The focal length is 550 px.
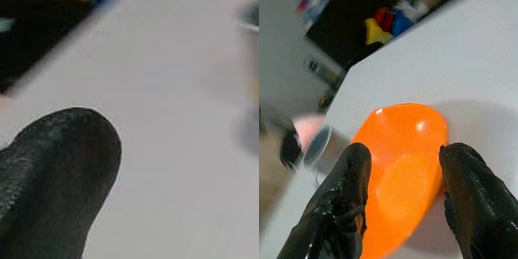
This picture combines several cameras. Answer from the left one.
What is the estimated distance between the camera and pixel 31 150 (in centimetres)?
8.0

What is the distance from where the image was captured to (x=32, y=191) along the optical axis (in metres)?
0.074

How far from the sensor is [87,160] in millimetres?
91

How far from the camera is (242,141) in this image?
0.386 m

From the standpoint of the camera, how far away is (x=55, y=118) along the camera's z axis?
8.9 centimetres

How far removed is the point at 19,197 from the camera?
0.072 metres
